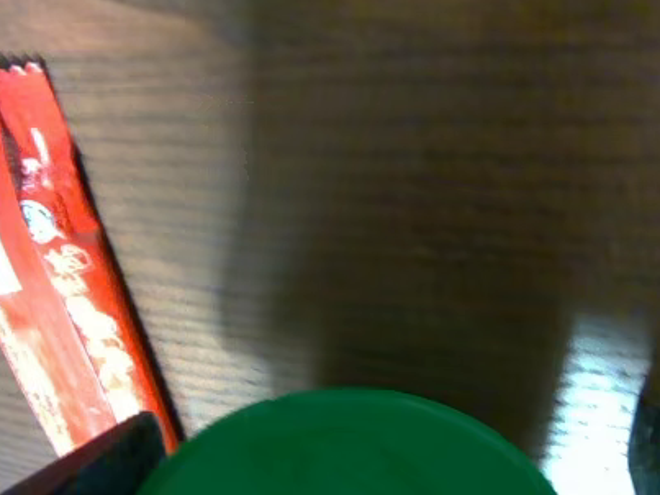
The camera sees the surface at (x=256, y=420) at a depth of 3.3 inches.
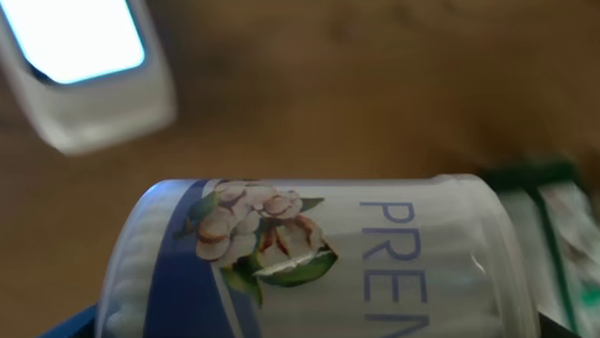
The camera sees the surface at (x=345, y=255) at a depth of 3.1 inches.
